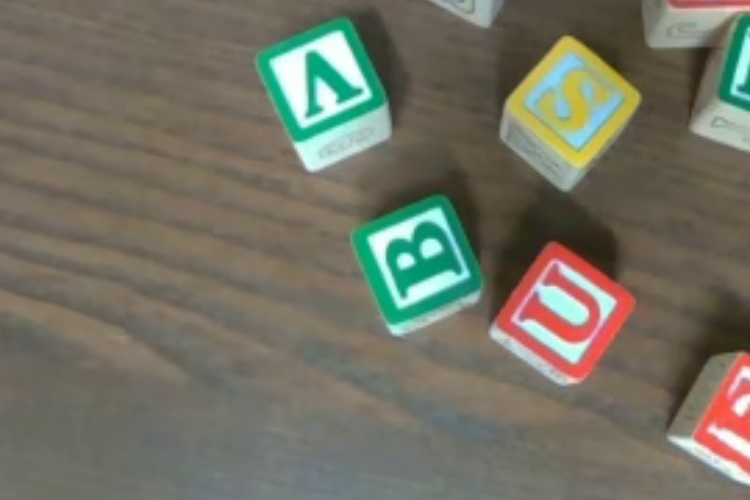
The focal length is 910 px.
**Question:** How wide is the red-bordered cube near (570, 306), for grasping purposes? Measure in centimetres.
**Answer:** 3.1 cm

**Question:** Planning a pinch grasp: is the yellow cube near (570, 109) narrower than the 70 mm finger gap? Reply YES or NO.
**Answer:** YES

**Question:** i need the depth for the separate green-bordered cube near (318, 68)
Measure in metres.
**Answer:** 0.261 m

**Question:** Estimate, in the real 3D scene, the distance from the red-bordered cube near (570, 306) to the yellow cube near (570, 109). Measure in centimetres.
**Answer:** 5.8 cm

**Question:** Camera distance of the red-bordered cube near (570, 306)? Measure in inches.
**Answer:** 10.1 in

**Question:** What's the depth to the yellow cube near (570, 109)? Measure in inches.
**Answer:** 10.4 in

